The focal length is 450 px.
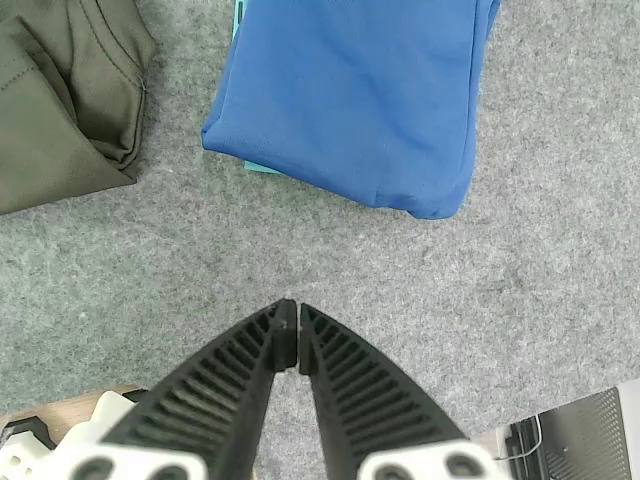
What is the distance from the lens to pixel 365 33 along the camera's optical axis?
0.783 ft

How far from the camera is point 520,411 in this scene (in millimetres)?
334

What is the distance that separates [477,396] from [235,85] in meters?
0.260

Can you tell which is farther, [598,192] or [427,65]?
[598,192]

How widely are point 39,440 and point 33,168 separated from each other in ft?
0.460

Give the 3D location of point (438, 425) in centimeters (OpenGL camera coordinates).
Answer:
(2.0, -3.5, -8.5)

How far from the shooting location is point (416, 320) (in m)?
0.304

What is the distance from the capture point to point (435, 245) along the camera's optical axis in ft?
1.003

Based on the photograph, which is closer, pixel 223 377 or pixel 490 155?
pixel 223 377

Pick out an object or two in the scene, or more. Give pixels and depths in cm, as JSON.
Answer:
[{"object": "blue shirt", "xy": [370, 90], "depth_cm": 24.0}]

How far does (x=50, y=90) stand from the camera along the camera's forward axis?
230mm

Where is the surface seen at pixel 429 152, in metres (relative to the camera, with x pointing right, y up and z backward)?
(0.055, 0.049, -0.249)

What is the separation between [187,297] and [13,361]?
0.293 feet

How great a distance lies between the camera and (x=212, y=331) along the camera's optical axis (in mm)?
260

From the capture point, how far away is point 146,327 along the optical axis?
0.249m

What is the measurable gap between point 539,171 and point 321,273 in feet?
0.597

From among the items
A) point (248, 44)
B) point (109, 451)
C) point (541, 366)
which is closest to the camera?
point (109, 451)

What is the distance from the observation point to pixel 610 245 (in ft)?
1.171
